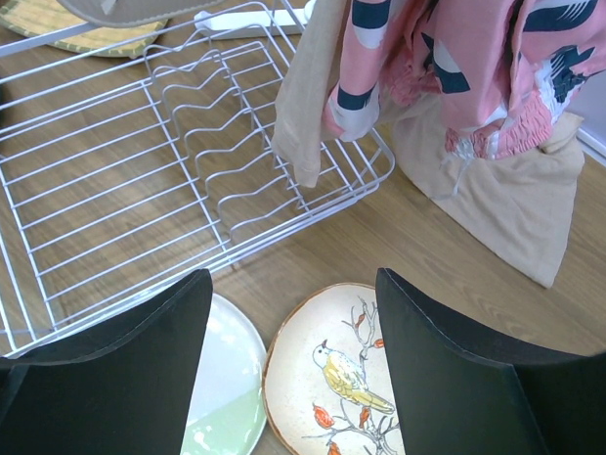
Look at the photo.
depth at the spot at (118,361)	78 mm
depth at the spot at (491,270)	477 mm
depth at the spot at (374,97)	228 mm
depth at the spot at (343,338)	425 mm
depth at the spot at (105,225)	453 mm
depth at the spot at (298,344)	416 mm
